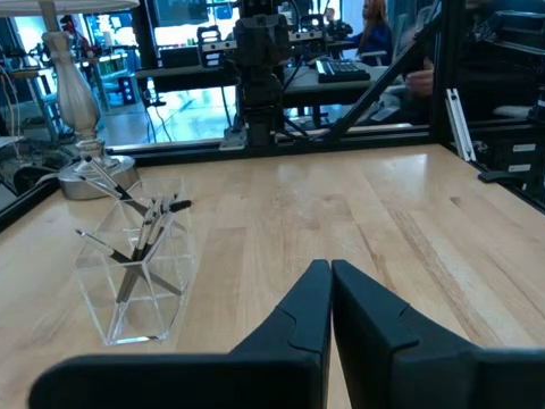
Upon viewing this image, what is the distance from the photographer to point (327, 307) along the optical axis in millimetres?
74

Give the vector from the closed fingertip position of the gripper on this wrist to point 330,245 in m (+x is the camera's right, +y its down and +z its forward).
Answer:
(0.052, 0.027, 0.310)

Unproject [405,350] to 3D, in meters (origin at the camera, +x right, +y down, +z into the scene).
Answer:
(0.021, 0.023, 0.056)

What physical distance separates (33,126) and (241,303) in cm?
413.4

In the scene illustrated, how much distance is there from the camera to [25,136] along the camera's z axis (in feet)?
11.70

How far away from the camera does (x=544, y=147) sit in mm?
736

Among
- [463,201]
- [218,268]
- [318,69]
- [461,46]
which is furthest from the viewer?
[318,69]

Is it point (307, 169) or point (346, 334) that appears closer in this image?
point (346, 334)

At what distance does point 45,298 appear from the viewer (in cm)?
38.3

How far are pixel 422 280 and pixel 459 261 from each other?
53 mm

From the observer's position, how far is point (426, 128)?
0.73 metres

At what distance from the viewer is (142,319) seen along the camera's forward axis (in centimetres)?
33.9

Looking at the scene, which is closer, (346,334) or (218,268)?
(346,334)

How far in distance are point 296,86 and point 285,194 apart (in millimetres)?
644

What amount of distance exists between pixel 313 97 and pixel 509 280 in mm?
868

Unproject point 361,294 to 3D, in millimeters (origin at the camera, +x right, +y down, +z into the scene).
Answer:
(20, 20, 79)

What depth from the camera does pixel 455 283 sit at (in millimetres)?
337

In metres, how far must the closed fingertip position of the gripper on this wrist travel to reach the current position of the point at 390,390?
0.05

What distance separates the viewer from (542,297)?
30.8 centimetres

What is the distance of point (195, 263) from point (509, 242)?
0.35 meters

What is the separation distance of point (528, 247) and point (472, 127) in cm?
43.0

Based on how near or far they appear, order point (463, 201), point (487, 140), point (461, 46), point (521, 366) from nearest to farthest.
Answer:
1. point (521, 366)
2. point (463, 201)
3. point (461, 46)
4. point (487, 140)

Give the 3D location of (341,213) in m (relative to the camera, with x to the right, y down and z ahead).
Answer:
(0.092, 0.012, 0.490)

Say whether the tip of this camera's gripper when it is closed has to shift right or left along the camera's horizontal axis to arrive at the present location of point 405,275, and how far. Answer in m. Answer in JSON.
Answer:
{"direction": "right", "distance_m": 0.116}

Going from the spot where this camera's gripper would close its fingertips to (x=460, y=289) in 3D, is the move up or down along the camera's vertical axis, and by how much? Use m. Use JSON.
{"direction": "down", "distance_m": 0.058}

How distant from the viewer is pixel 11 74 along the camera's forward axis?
356.8cm

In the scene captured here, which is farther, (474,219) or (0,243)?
(0,243)
